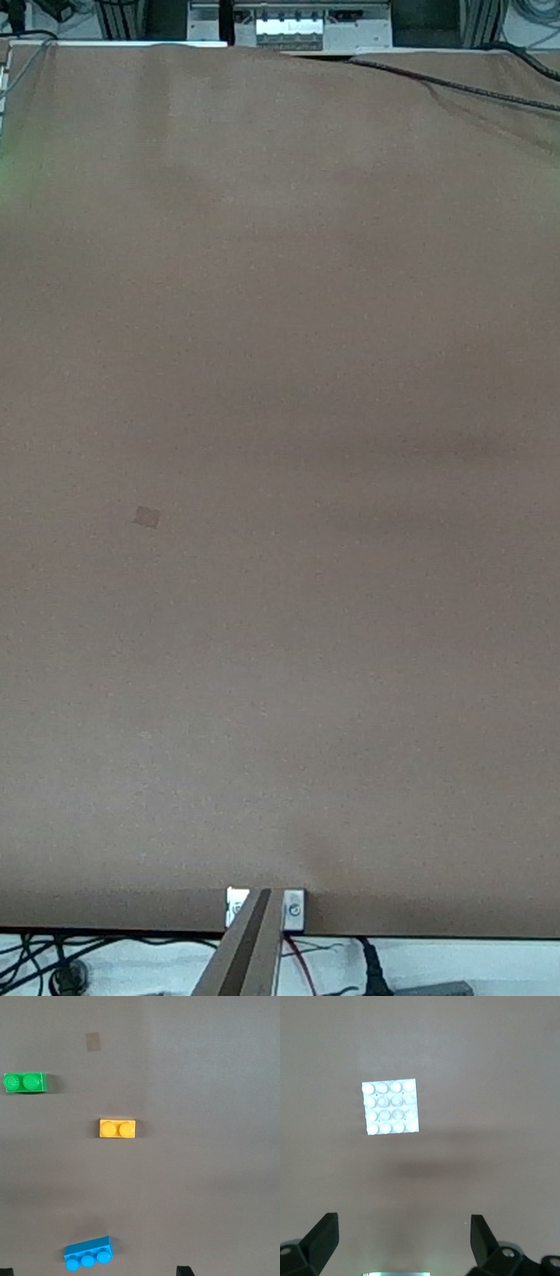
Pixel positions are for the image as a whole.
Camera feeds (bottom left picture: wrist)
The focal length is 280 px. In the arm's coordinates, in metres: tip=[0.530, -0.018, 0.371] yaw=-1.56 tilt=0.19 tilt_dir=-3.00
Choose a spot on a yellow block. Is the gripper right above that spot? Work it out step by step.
Yellow block: at (117, 1129)
Spot straight below the gripper: (103, 1146)
Error right in the image ≈ 0.028 m
Error up in the image ≈ 0.036 m
Image right, in the arm's axes = (cos(yaw), sin(yaw)) = (cos(-1.56), sin(-1.56)) = (0.011, -1.000)
Image up, in the arm's axes = (-sin(yaw), cos(yaw)) = (1.000, 0.011)
Move = error right × image right + error up × image up = 0.028 × (0.011, -1.000) + 0.036 × (1.000, 0.011) = (0.036, -0.028) m
Target = tip + move = (0.530, -0.018) + (0.036, -0.028) = (0.566, -0.046) m
Distance to move = √(0.036² + (-0.028)²) = 0.046 m
Lined up (within 0.02 m)? 0.046 ≥ 0.02, so no
